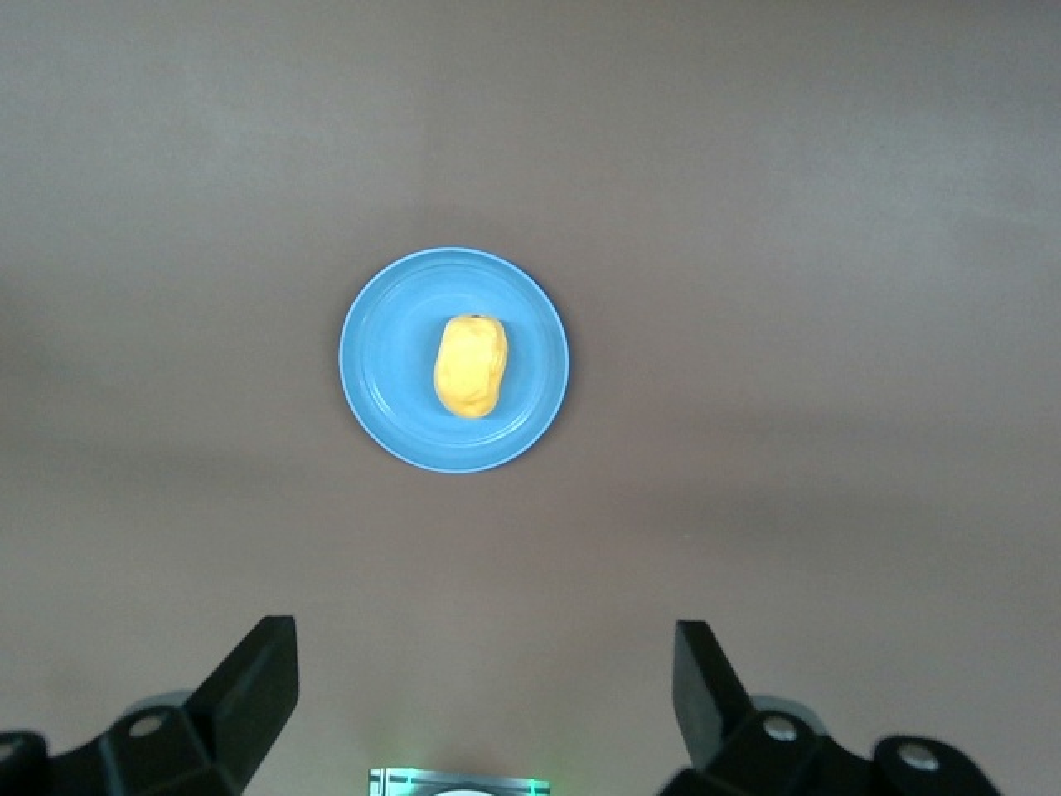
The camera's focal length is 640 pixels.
Input: More than 3 cm wide: is that true of the potato? True or false?
Output: true
Input: Edge to edge, how wide is the plate at [395, 319], in cm? Tell me briefly.
Output: That'd be about 20.0 cm.
Input: How much length does the potato have, in cm? Tell me briefly.
Output: I'd put the potato at 8.6 cm.
